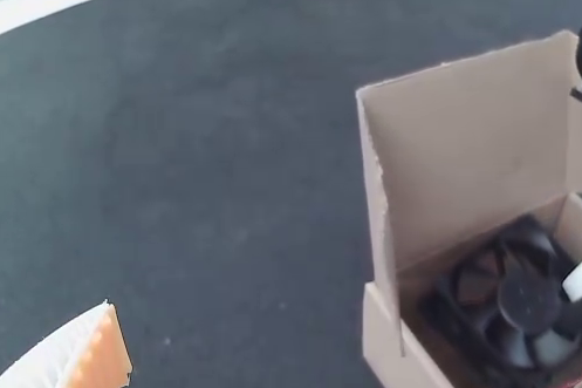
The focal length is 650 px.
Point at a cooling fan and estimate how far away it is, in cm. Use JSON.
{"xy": [501, 307], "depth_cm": 37.7}
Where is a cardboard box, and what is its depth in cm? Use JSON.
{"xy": [476, 143], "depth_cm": 38.8}
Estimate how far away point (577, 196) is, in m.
0.451
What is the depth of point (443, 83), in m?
0.355
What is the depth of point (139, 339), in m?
0.455
